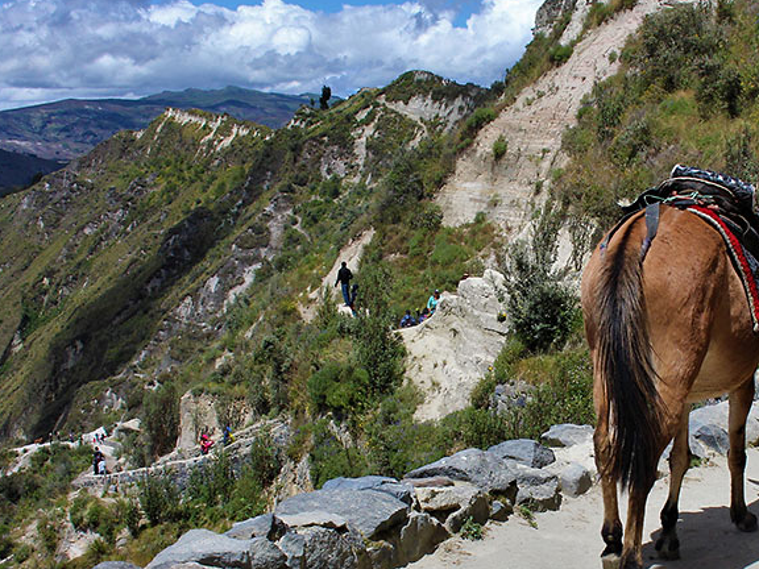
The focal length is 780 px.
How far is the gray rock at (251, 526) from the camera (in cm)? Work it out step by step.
Edges: (230, 528), (286, 530)
True span ≈ 31.5 cm
Span in the image = √((286 − 230)² + (530 − 528)²) = 56 px
Distance = focal length × true span / span in the image = 780 × 31.5 / 56 = 438.8 cm
